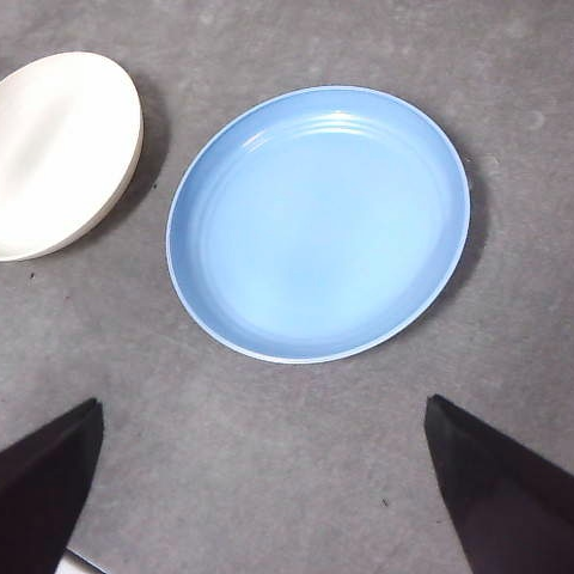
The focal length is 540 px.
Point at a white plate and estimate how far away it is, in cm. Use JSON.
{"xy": [41, 158], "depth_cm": 47.3}
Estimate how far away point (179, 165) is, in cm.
43.0
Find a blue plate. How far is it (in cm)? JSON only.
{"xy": [317, 226], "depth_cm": 36.8}
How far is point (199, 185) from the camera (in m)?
0.393
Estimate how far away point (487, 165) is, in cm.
35.5
